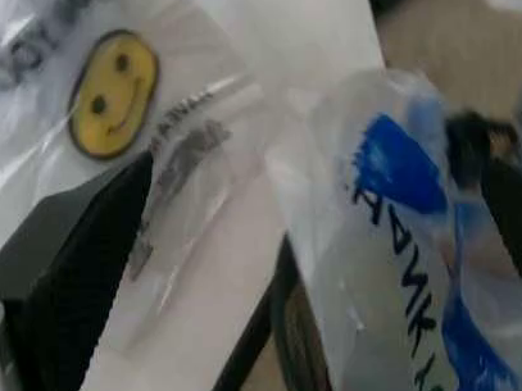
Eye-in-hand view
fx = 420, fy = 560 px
- For this image, determine the depth of the yellow smiley near (118, 80). [inches] Number only.
= 17.9
- Would a 7 in slot accommodate the yellow smiley near (118, 80) widthwise?
= yes
